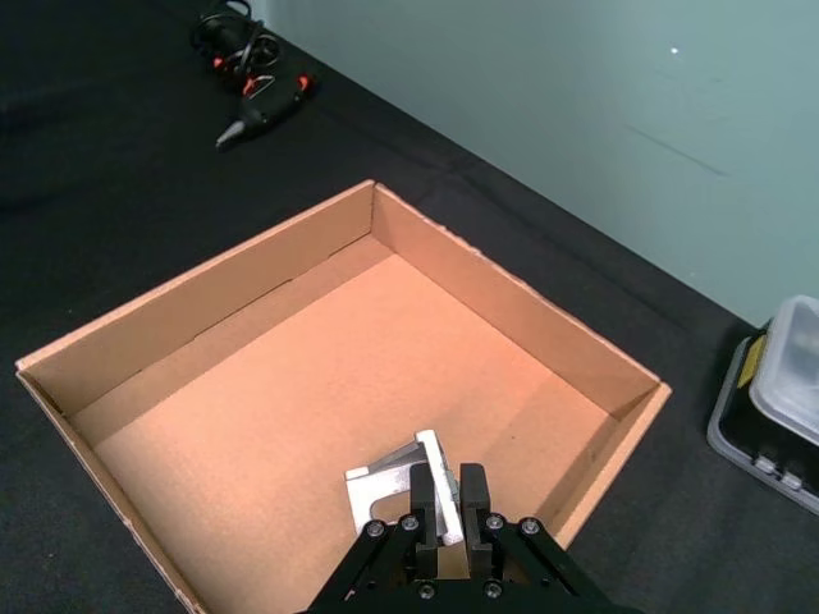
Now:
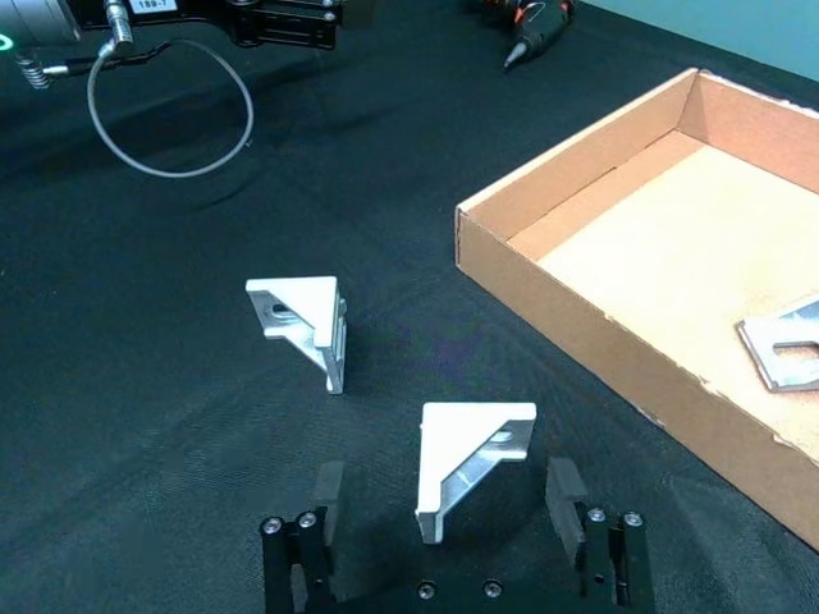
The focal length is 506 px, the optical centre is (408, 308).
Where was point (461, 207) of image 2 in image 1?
[21, 364]
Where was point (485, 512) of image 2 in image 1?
out of view
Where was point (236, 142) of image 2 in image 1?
out of view
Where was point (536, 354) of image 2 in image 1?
[108, 536]
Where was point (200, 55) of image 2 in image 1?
out of view
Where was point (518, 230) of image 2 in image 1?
[147, 364]
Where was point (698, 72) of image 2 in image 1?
[374, 184]
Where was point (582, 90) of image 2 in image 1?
[295, 178]
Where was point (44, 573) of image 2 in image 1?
out of view
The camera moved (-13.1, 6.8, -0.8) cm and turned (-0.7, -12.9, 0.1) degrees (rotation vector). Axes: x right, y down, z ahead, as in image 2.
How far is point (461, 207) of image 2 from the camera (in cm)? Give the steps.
Match in image 1: (21, 364)
Lens distortion: small
Corrected for the turn = (21, 364) rotated by (0.7, 12.9, -0.1) degrees = (178, 352)
Shift in x = 178 - 461 = -283 px
Pixels from centre = 178 - 408 = -230 px
Depth = (focal length * move right - pixels from centre * move ahead) / shift = (506 * (-13.1) - (-230) * (-0.8)) / (-283) = (-6628.6 - 184) / (-283) = -6812.6 / (-283) = 24.1 cm
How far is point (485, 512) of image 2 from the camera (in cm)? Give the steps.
Match in image 1: out of view, so can't triangulate
Depth ~ 18.7 cm
